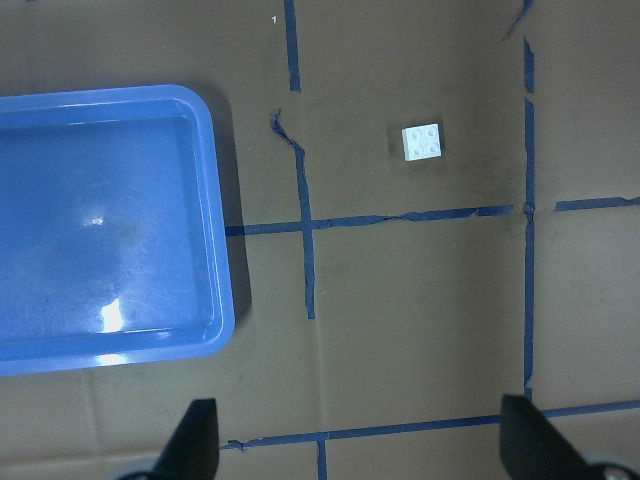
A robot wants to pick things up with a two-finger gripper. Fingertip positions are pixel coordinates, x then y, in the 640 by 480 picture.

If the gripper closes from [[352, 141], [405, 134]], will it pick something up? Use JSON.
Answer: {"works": false, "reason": "finger_hits_object"}

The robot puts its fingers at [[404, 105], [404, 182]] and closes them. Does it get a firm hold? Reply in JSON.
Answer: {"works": true}

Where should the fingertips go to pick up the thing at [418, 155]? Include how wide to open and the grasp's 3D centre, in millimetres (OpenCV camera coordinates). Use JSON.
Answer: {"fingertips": [[392, 147], [445, 138]], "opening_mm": 54, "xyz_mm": [98, -98, 471]}

